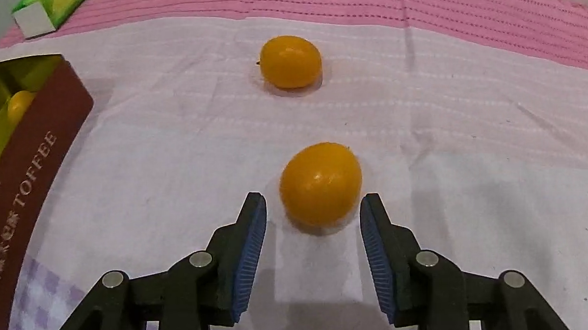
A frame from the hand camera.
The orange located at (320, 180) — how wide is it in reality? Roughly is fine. 4 cm.
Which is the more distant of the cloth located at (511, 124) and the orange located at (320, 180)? The cloth.
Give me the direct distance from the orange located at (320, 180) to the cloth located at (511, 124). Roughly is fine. 14 cm.
